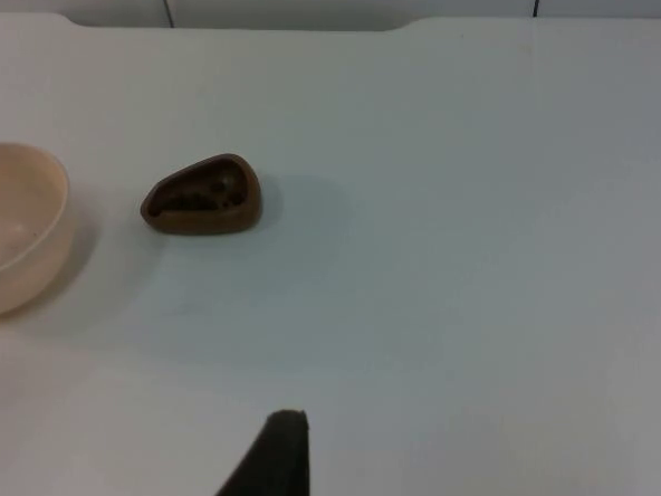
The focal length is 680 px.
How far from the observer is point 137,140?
0.63 metres

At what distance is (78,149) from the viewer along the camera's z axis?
624 millimetres

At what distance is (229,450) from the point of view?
0.41 meters

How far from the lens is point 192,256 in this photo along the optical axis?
0.53 meters

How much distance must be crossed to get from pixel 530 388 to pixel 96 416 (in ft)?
0.91

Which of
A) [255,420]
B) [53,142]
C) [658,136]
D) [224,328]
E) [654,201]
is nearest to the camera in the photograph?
[255,420]

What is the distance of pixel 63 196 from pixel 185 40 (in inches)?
11.89

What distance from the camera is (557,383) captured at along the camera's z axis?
1.407 feet

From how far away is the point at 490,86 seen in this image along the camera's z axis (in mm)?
644

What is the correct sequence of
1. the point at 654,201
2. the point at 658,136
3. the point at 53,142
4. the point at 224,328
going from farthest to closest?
1. the point at 53,142
2. the point at 658,136
3. the point at 654,201
4. the point at 224,328

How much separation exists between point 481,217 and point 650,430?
0.20 meters

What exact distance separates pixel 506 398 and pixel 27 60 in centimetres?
59.9

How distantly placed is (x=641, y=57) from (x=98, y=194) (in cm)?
51.6

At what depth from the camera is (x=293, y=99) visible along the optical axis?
65.2cm

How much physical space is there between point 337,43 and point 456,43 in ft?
0.40

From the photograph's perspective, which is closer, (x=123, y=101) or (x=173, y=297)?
(x=173, y=297)

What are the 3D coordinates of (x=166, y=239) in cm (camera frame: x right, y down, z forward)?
(-12.9, -0.6, 54.0)

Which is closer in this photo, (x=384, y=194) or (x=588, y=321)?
(x=588, y=321)

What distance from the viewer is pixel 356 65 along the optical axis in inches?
26.90

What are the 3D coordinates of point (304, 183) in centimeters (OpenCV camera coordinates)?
(-2.2, -5.4, 57.2)

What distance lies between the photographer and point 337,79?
669 millimetres

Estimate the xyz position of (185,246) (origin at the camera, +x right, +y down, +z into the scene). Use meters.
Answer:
(-0.113, -0.001, 0.534)

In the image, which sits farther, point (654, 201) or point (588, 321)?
point (654, 201)
